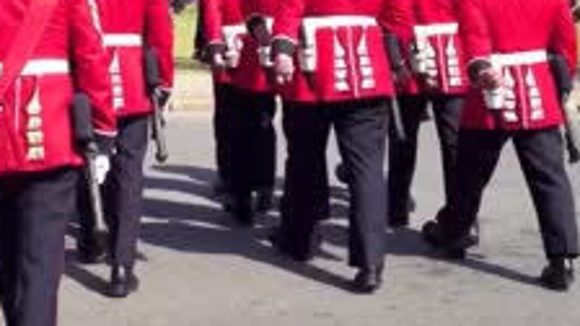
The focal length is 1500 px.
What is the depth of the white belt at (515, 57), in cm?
739.1
